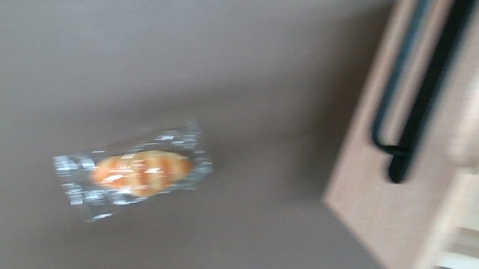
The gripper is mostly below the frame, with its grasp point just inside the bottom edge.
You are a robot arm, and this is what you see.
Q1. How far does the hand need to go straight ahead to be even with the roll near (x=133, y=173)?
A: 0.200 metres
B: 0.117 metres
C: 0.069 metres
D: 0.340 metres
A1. D

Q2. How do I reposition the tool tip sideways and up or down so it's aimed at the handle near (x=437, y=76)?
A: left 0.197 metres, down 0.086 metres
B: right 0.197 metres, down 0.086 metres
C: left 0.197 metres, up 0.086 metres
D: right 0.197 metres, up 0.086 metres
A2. D

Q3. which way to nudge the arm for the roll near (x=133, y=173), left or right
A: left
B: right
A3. A

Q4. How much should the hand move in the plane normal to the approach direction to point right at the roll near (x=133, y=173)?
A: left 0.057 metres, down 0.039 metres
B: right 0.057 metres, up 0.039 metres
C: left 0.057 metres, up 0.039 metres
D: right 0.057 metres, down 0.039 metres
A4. A

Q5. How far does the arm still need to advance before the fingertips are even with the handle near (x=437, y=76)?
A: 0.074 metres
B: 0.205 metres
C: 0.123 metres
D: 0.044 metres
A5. C

